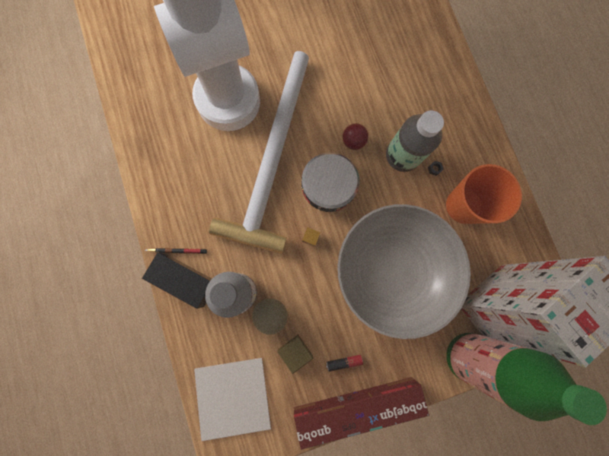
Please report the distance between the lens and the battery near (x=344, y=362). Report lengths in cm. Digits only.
50.7
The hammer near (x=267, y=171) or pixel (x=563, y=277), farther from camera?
hammer near (x=267, y=171)
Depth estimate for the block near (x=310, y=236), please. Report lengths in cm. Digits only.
52.6
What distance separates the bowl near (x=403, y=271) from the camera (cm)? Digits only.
54.0
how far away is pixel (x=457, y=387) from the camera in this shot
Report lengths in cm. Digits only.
52.1
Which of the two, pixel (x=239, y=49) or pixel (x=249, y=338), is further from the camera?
pixel (x=249, y=338)
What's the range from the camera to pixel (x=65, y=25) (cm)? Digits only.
148.3
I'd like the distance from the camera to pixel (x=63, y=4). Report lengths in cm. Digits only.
149.7
